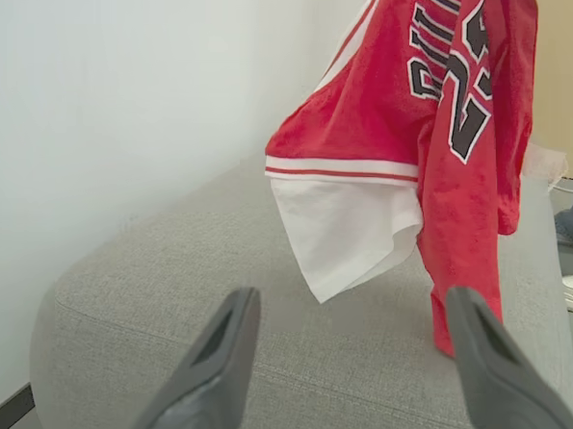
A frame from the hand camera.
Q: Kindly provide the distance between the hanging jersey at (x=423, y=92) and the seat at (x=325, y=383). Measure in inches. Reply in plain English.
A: Between the hanging jersey at (x=423, y=92) and the seat at (x=325, y=383), the distance is 9.9 in.
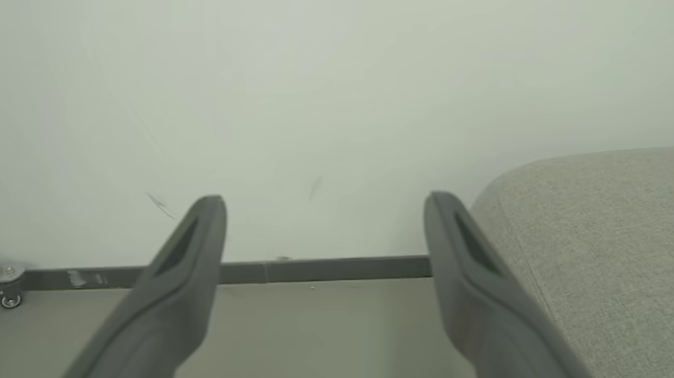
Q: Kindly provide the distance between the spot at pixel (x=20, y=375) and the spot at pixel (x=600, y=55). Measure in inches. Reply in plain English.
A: Between the spot at pixel (x=20, y=375) and the spot at pixel (x=600, y=55), the distance is 39.0 in.
